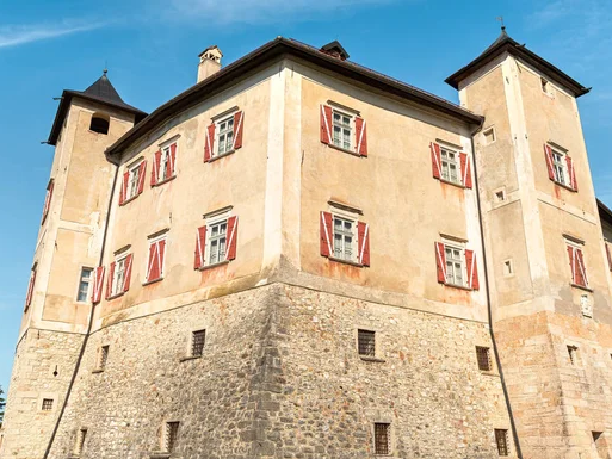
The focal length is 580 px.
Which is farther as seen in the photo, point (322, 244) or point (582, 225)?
point (582, 225)

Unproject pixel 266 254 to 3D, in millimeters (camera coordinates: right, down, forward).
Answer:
(-1044, 664, 15402)

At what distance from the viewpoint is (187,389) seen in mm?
15479

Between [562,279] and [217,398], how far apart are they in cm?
1148

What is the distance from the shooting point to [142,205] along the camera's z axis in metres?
20.9

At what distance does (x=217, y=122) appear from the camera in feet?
61.9

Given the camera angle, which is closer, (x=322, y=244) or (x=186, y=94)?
(x=322, y=244)

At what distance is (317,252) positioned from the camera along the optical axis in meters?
15.9

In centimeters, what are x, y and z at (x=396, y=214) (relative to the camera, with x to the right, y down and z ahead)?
(282, -48, 1802)

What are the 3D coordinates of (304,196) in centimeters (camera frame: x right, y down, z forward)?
(-3, -93, 1620)

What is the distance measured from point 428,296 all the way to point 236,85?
29.6 feet

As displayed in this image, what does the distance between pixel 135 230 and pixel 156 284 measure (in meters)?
3.10

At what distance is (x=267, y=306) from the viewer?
47.9 feet

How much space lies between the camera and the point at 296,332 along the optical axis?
14587 mm

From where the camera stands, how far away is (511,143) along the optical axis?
20.0 metres

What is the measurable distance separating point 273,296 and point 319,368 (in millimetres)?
2136

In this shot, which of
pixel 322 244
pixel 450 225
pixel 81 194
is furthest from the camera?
pixel 81 194

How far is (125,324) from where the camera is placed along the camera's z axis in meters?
19.2

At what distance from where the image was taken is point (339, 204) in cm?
1676

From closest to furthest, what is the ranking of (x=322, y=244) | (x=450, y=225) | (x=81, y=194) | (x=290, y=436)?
(x=290, y=436) → (x=322, y=244) → (x=450, y=225) → (x=81, y=194)

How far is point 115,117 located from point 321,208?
515 inches

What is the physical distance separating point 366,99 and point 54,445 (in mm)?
15633

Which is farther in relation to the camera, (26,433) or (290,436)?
(26,433)
